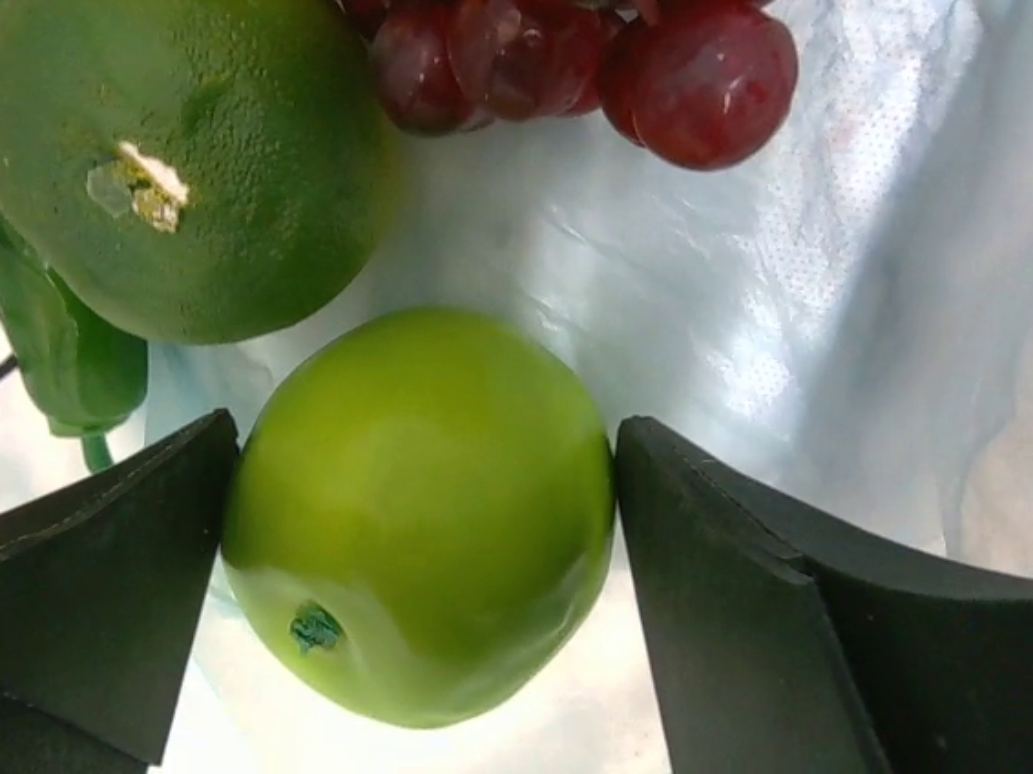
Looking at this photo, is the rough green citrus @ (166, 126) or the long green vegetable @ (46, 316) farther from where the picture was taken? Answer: long green vegetable
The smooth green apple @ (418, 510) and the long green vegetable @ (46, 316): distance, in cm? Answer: 10.9
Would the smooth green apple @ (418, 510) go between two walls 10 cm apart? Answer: yes
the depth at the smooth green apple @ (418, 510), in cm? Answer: 11.3
